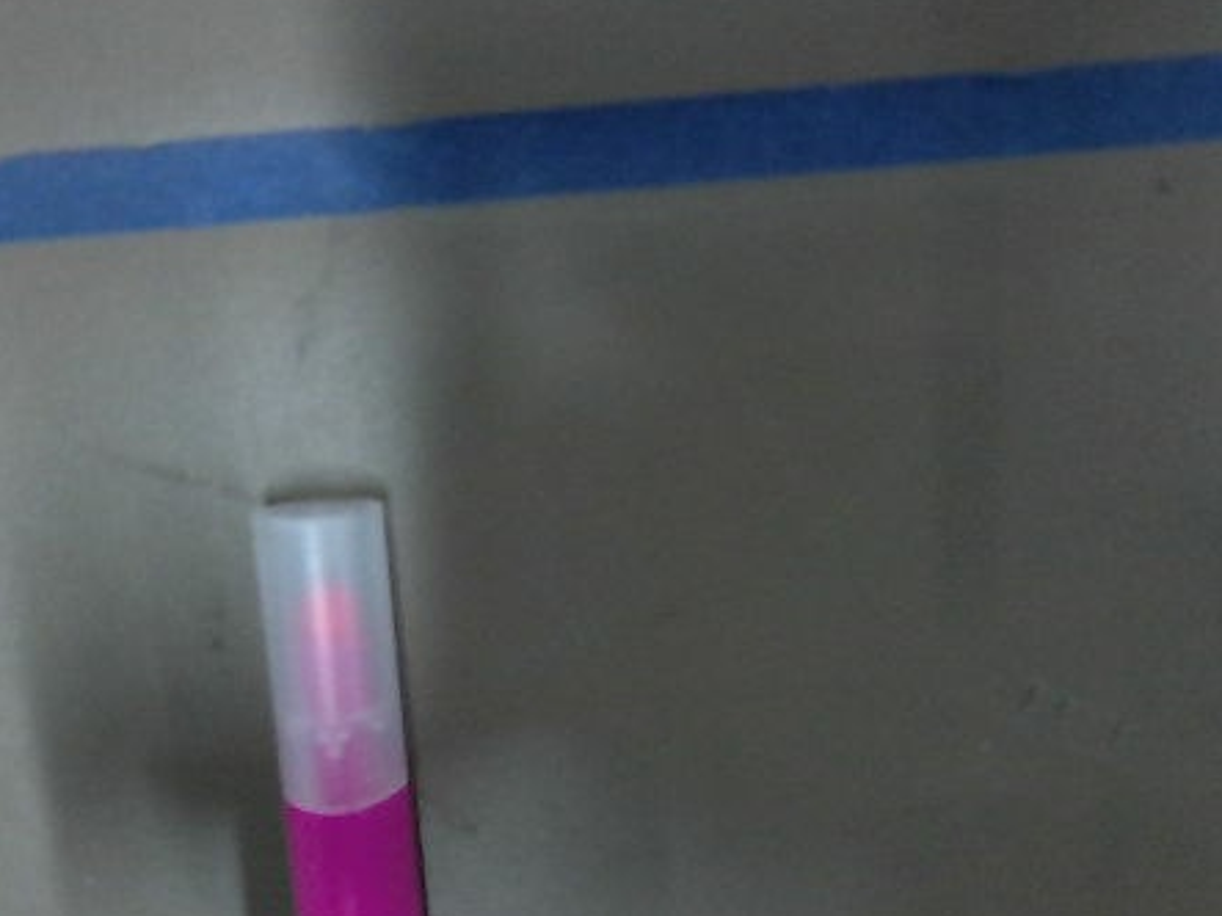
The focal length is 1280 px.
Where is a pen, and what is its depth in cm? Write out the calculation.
Pixel: (321, 550)
Endpoints: (291, 857), (417, 844)
Apparent size = sqrt((417 - 291)^2 + (857 - 844)^2) = 127 px
True size: about 1.6 cm
Depth = focal length * true size / apparent size = 1280 * 1.6 / 127 = 16.1 cm
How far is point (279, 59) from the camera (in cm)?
14.9
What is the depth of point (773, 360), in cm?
15.8
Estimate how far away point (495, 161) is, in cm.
15.2
